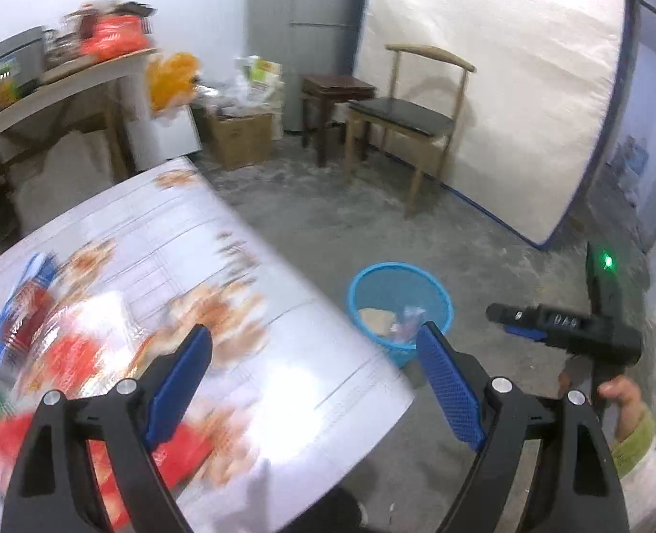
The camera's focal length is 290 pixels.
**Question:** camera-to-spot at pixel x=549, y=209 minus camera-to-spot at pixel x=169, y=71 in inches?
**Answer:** Around -6.4 inches

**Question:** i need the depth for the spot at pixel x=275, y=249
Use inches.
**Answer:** Around 41.2 inches

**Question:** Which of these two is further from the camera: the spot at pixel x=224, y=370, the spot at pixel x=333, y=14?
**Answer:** The spot at pixel x=333, y=14

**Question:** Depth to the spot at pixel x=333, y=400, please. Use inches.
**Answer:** Around 9.5 inches

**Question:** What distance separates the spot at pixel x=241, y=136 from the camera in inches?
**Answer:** Around 52.0 inches

